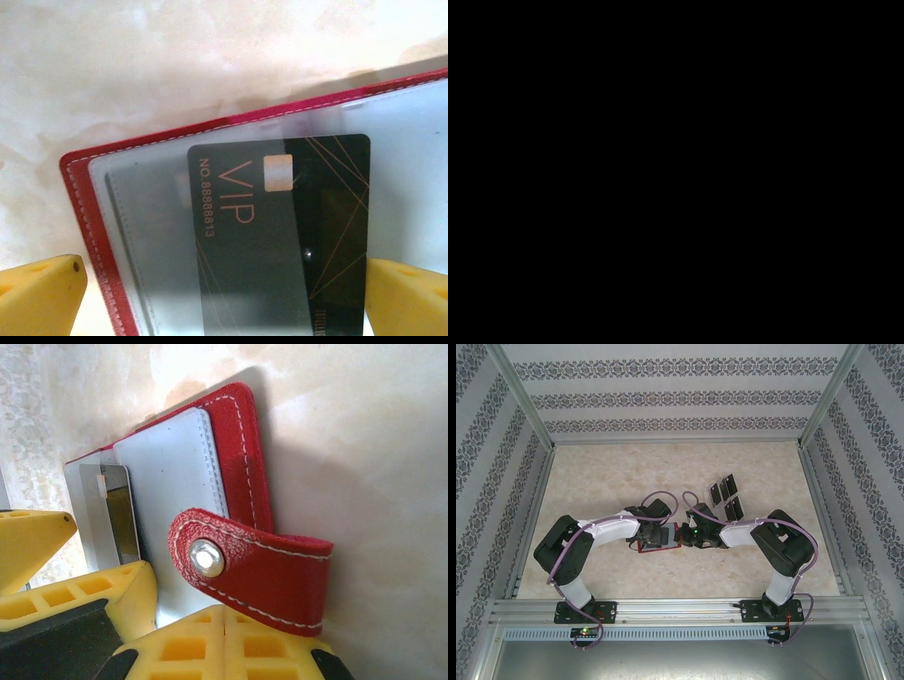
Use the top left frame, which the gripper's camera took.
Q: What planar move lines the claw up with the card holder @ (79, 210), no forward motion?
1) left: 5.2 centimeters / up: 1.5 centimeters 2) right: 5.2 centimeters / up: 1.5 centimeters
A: 1
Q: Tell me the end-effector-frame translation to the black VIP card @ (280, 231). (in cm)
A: right: 1.9 centimeters / up: 1.6 centimeters / forward: 0.1 centimeters
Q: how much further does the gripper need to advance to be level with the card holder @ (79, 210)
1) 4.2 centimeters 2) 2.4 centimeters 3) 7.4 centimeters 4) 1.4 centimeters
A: 4
